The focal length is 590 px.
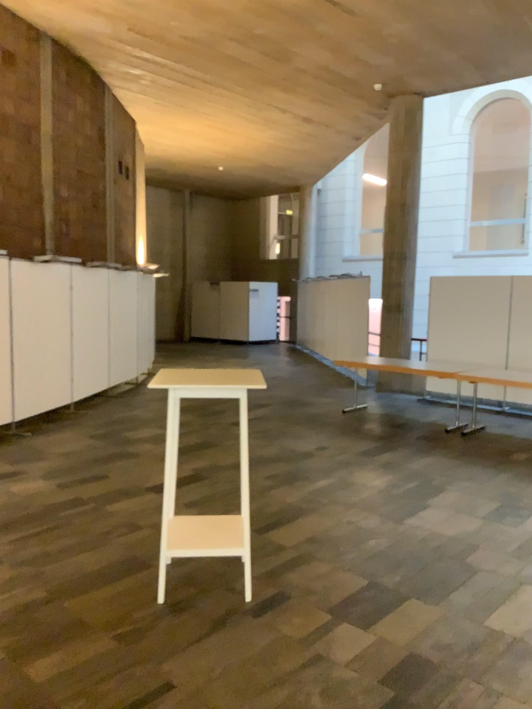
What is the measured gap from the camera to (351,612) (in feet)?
10.0

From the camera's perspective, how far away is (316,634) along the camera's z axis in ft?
9.39

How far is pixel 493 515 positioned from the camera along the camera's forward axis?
4.39 meters

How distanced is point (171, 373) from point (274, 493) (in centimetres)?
199

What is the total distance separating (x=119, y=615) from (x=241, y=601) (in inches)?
24.6

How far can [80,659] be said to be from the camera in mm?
2639

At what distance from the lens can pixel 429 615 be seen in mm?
3055

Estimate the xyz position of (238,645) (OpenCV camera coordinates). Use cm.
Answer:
(-12, 139, 276)

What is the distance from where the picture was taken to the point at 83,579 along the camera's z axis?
335 cm

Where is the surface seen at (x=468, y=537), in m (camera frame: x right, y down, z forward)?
(1.37, 1.29, 4.01)

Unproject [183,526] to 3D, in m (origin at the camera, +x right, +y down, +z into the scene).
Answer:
(-0.47, 1.02, 3.38)

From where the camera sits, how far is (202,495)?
4.53 m

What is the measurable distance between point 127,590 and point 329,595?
110 centimetres

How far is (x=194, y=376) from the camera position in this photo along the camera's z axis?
319cm

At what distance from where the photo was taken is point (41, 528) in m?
4.00
